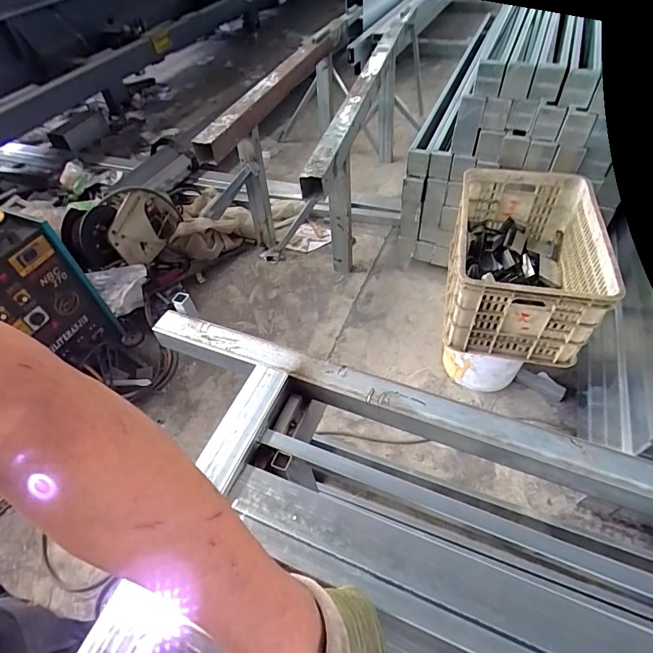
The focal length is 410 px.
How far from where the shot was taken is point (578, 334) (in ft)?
3.307

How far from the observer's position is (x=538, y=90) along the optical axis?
1.261m

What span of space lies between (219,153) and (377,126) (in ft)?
4.587

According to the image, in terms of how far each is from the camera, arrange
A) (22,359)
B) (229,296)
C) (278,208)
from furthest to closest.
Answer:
(278,208)
(229,296)
(22,359)

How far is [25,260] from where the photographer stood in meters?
1.234

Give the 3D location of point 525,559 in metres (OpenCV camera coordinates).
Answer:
(0.204, 0.238, 0.420)

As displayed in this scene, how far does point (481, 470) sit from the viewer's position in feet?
4.303

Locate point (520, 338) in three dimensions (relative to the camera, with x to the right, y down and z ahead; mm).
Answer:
(509, 31, 1077)

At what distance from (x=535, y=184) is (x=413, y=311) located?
2.278 ft

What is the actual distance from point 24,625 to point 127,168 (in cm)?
248.7

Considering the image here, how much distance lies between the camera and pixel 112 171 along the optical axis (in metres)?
2.384

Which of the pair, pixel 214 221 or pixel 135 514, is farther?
pixel 214 221

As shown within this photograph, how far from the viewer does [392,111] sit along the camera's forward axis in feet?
8.255

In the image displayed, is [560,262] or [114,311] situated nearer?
[560,262]

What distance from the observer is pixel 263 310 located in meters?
1.793

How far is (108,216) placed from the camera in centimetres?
176.8

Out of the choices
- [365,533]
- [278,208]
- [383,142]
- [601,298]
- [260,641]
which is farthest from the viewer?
[383,142]

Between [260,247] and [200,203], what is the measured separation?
0.549 meters

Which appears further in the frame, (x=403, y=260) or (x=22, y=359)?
(x=403, y=260)

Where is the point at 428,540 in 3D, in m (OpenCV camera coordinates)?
(0.109, 0.228, 0.439)

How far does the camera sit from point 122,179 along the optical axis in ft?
7.974

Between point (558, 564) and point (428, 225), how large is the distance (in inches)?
59.98

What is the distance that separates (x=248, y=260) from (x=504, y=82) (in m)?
1.258
